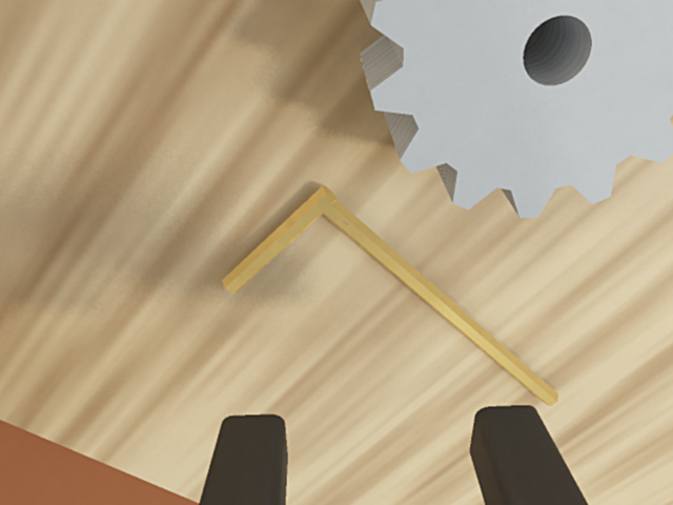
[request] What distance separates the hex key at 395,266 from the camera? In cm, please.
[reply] 11.1
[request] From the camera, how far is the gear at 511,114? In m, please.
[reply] 0.078
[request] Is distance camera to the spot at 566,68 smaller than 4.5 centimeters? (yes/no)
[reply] No.
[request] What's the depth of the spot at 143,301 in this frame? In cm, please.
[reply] 11.8
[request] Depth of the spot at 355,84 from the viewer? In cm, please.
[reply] 9.6
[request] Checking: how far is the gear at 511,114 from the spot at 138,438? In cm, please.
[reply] 11.4
